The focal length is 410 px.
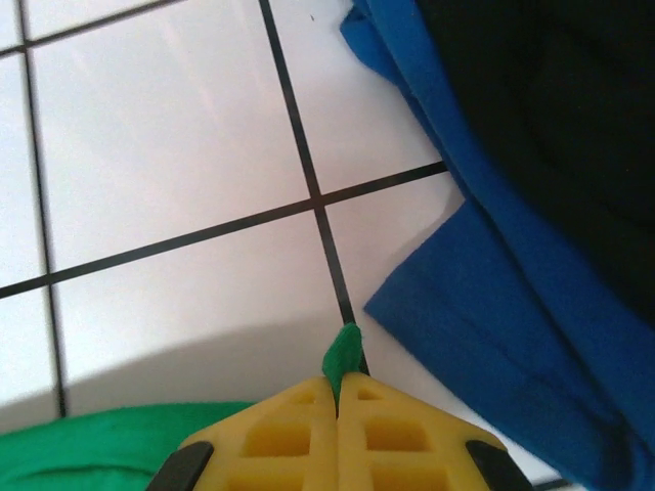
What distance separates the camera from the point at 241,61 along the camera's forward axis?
0.497ft

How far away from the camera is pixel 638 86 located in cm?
8.8

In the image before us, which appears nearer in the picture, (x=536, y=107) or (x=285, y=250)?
(x=536, y=107)

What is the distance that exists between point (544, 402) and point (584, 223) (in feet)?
0.168

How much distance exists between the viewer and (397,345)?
12.5 centimetres

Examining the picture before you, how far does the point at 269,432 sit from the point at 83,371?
97 millimetres

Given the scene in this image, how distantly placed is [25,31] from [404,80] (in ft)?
0.518

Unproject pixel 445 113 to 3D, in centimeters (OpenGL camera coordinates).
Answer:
(3.5, 4.1, -11.9)

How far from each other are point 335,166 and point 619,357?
9.8 cm

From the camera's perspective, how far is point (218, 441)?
6.4 cm

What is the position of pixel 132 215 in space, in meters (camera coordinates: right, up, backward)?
(-0.070, 0.012, -0.144)

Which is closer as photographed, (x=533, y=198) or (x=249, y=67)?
(x=533, y=198)

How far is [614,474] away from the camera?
0.100 m

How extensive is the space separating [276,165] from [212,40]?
59mm

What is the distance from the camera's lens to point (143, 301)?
0.137 meters

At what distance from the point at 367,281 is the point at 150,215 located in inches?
3.15

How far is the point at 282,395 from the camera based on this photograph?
0.264 feet

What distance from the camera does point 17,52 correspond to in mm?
164

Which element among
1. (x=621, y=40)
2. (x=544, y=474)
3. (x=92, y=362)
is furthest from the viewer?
(x=92, y=362)

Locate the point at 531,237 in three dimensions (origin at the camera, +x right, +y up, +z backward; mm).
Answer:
(56, 3, -110)

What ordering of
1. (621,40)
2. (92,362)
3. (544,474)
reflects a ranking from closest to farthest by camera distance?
1. (621,40)
2. (544,474)
3. (92,362)

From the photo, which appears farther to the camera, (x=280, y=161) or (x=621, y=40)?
(x=280, y=161)

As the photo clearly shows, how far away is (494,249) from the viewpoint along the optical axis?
0.120m
